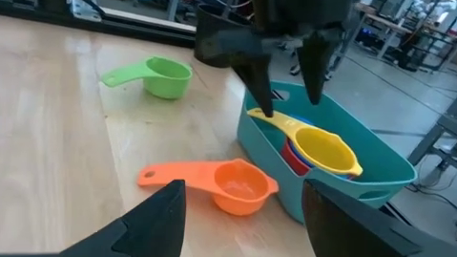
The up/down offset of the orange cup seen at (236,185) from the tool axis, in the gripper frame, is 105 mm down.
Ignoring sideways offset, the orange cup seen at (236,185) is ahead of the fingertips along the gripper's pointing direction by 193 mm.
